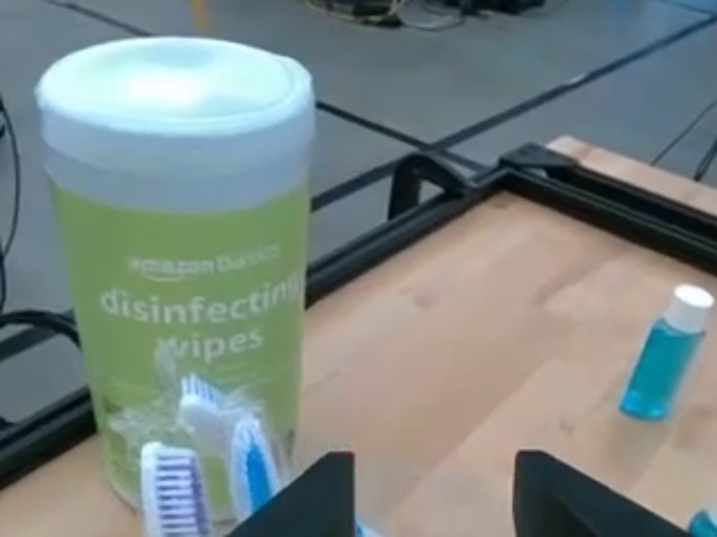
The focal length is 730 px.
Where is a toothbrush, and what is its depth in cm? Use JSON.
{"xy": [174, 497], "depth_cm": 19.9}
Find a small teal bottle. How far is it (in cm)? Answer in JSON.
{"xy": [679, 329], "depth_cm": 42.8}
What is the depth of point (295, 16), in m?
4.30
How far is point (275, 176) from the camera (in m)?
0.27
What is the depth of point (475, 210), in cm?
67.9
